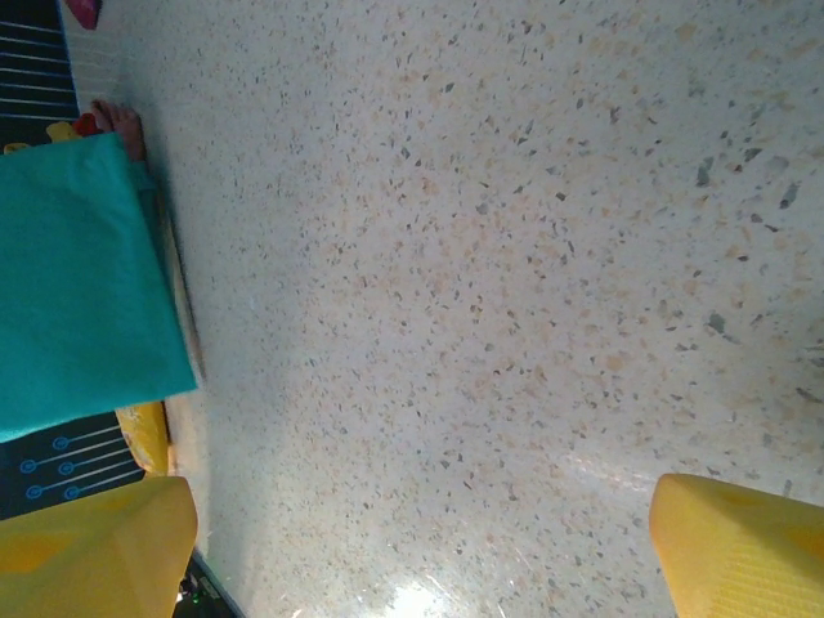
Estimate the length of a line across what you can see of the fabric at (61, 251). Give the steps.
Physical size ~ 19.0 cm
Edges: (38, 147), (98, 412)
Size in the image = sqrt((98 - 38)**2 + (412 - 147)**2) = 272 px
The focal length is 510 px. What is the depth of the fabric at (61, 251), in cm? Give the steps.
Distance from the camera = focal length * physical size / size in the image = 510 * 19.0 / 272 = 35.6 cm
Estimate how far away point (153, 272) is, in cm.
37.3
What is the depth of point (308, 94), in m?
0.215
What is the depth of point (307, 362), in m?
0.259
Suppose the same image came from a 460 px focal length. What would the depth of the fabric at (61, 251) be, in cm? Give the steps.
Distance from the camera = focal length * physical size / size in the image = 460 * 19.0 / 272 = 32.1 cm
